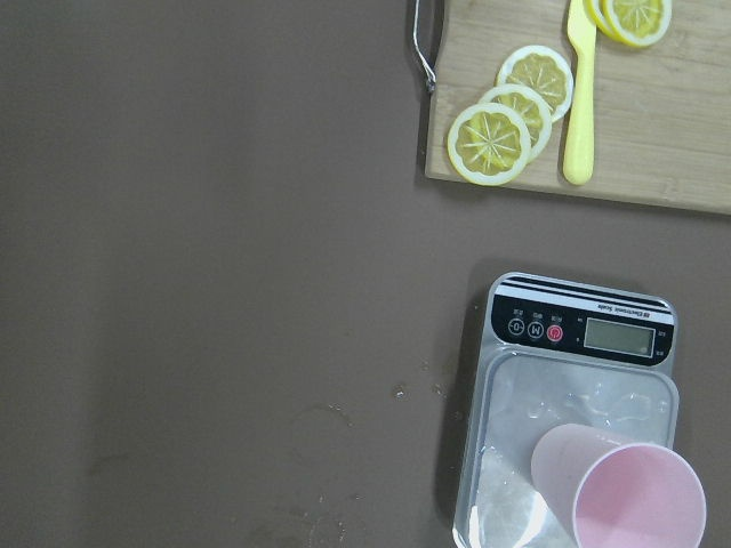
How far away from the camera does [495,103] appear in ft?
1.226

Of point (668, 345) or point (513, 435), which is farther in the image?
point (668, 345)

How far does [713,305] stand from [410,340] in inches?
9.71

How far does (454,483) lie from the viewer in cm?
39.6

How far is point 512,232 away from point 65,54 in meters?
0.343

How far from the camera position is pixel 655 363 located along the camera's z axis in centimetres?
39.3

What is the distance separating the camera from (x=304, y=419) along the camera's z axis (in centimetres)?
38.4

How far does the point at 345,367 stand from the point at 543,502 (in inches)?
6.48

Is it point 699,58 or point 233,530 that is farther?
point 699,58

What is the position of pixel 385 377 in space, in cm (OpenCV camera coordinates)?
(1.4, 7.4, 39.1)

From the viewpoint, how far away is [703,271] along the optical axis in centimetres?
42.1

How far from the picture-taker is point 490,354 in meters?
0.375

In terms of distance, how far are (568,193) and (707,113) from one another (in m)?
0.127

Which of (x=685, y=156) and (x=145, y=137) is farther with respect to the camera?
(x=685, y=156)

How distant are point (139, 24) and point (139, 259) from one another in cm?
16.5

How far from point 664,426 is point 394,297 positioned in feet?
0.695

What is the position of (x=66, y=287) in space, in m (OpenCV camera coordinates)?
(-0.206, 0.007, 0.366)

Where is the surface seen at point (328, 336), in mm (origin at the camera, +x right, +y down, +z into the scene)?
(-27, 43, 386)

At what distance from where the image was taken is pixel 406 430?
15.44 inches

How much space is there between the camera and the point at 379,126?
392mm

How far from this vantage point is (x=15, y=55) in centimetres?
36.2
